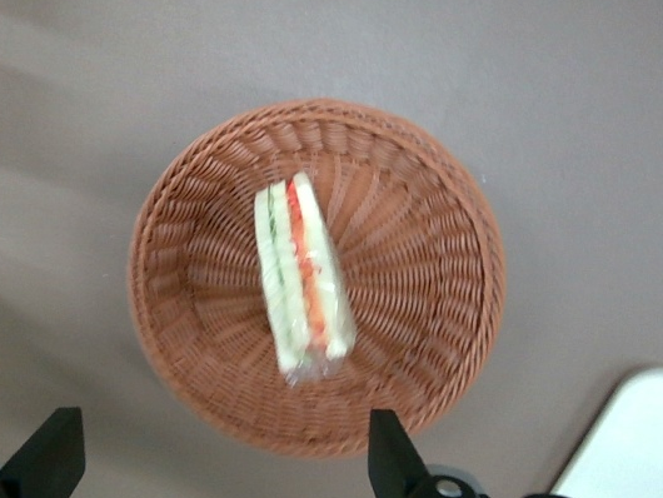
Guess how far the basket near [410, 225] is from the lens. 40.0 centimeters
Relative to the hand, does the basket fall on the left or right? right
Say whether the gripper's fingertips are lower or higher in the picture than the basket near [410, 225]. lower
